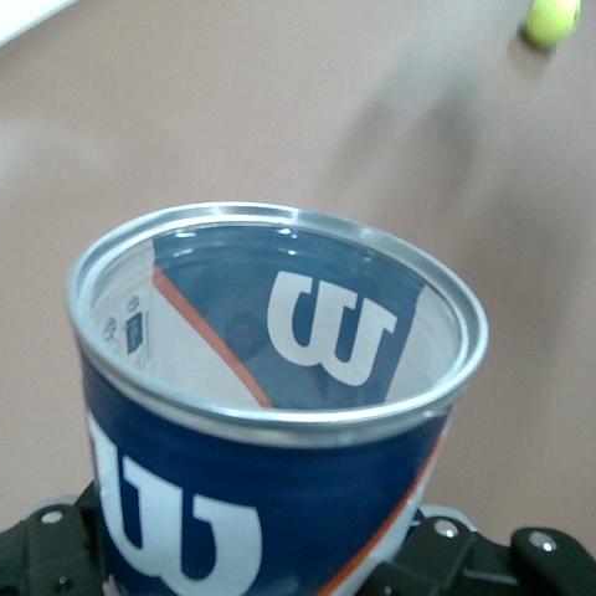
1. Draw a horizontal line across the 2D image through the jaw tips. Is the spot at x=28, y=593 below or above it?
Below.
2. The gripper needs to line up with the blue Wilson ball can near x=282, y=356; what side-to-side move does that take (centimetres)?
1.0 cm to the right.
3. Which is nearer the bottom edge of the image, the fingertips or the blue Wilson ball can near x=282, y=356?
The fingertips.
